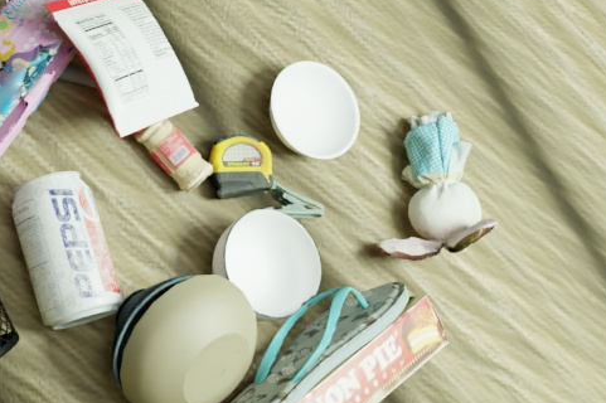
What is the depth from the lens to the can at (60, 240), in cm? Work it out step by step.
Edges: (41, 175), (85, 324)
True size parallel to the image plane ≈ 14.7 cm
Size in the image = √((85 - 41)² + (324 - 175)²) = 155 px
Focal length ≈ 1160 px
Distance from the camera = focal length · true size / size in the image = 1160 · 14.7 / 155 = 110.0 cm
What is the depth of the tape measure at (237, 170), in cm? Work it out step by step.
Edges: (209, 161), (272, 161)
True size parallel to the image plane ≈ 6.7 cm
Size in the image = 272 - 209 = 63 px
Distance from the camera = focal length · true size / size in the image = 1160 · 6.7 / 63 = 123.4 cm
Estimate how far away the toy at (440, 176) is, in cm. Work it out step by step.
Edges: (434, 111), (434, 255)
True size parallel to the image plane ≈ 16.2 cm
Size in the image = 255 - 111 = 144 px
Distance from the camera = focal length · true size / size in the image = 1160 · 16.2 / 144 = 130.5 cm
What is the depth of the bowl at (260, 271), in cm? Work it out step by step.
Edges: (231, 223), (309, 298)
True size parallel to the image plane ≈ 11.1 cm
Size in the image = √((309 - 231)² + (298 - 223)²) = 108 px
Distance from the camera = focal length · true size / size in the image = 1160 · 11.1 / 108 = 119.2 cm
